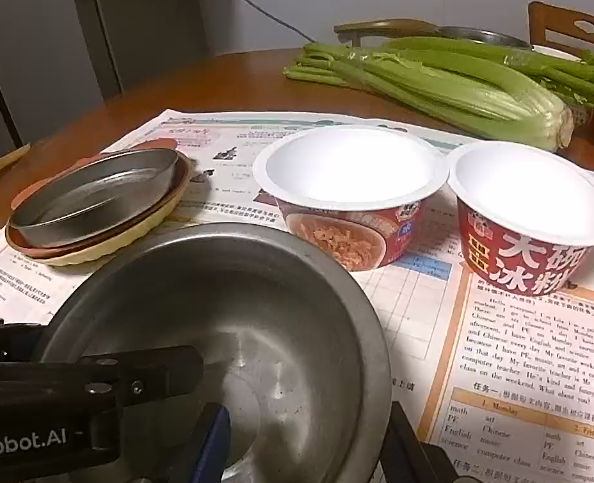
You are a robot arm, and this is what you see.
Estimate the distance from the camera to the spot at pixel 237,457. In millimeters, please. Number only.
Answer: 133
Depth of the cream scalloped plate at 117,241 from the viewer in millimeters? Number only.
Answer: 238
If I'm looking through this camera, how far away is the spot at pixel 326,41 in millimeters? Number only.
Answer: 1354
Guess how far the spot at pixel 535,409 is from the lens. In millimeters, please. Number only.
Answer: 140
what is distance of the spot at pixel 448,280 to the camera
In millimeters, please. Number only.
Answer: 208
Of the two, the spot at pixel 328,319 and the spot at pixel 110,12, which is closest to the camera?
Answer: spot at pixel 328,319
